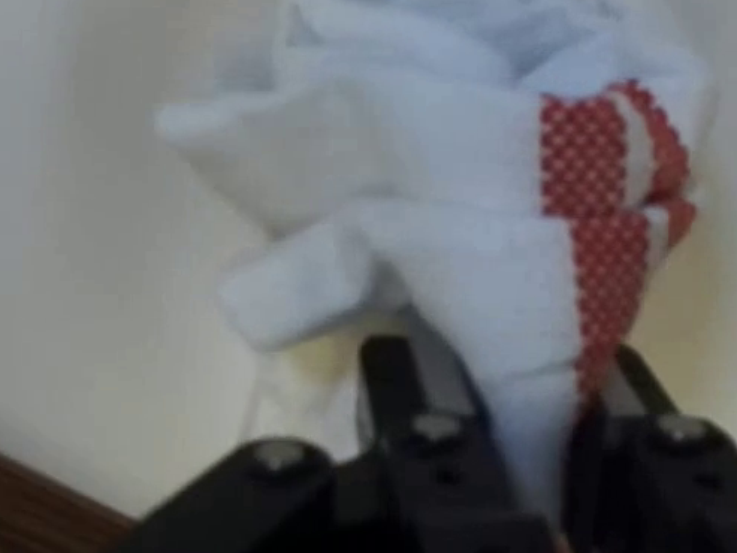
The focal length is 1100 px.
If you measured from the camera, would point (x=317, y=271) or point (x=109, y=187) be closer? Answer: point (x=317, y=271)
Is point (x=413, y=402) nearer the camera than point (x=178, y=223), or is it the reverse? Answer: point (x=413, y=402)
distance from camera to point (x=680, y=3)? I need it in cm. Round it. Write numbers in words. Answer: twenty-one centimetres
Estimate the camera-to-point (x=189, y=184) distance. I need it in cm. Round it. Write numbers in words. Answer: twenty-one centimetres
